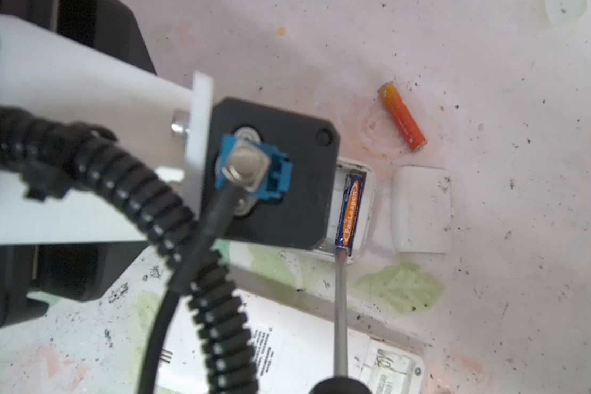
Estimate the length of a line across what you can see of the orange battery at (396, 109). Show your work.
True span ~ 4.4 cm
Opposite edges: (382, 85), (420, 148)
Span in pixels = sqrt((420 - 382)**2 + (148 - 85)**2) = 74 px
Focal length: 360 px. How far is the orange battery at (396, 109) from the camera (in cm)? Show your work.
Distance = focal length * true span / span in pixels = 360 * 4.4 / 74 = 21.4 cm
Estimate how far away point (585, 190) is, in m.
0.234
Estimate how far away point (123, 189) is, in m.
0.068
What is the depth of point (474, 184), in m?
0.227
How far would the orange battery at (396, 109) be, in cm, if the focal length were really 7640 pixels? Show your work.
Distance = focal length * true span / span in pixels = 7640 * 4.4 / 74 = 454.3 cm
